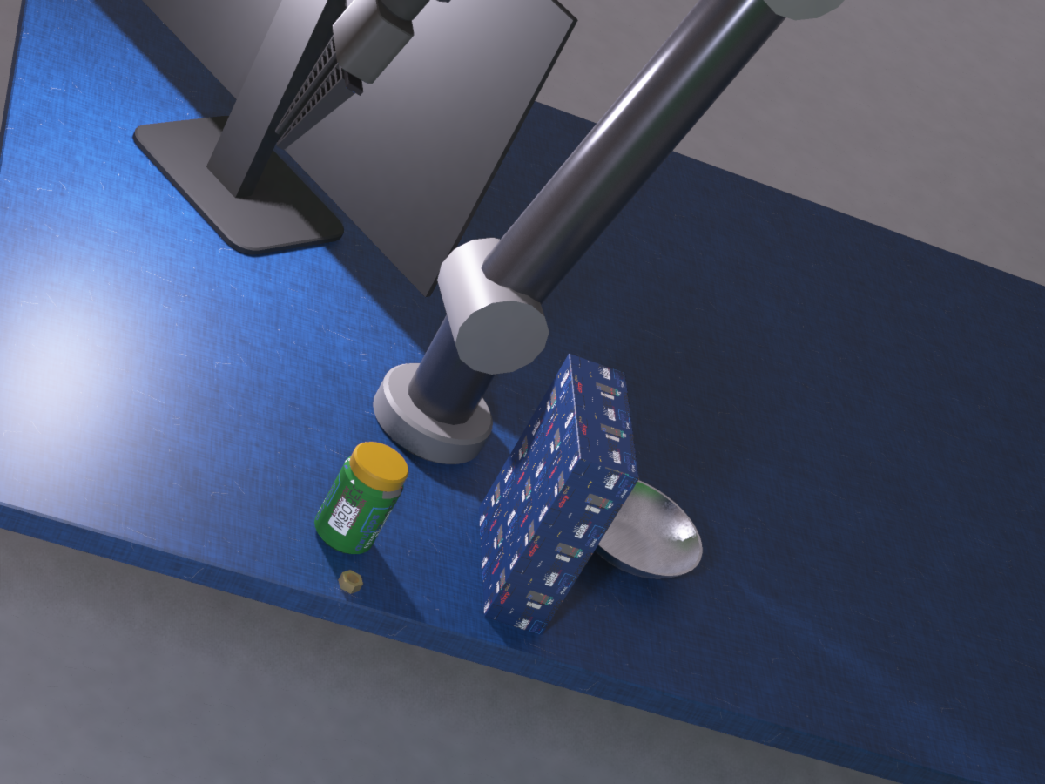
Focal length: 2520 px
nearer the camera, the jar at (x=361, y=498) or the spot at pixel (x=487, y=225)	The jar at (x=361, y=498)
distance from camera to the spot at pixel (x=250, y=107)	9.0 feet
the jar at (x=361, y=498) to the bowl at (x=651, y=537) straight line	1.3 feet
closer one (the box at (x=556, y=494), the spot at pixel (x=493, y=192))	The box at (x=556, y=494)
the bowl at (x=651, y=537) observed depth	8.7 feet
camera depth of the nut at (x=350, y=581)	7.8 feet
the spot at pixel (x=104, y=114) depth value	9.2 feet
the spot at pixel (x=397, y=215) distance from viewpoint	8.7 feet
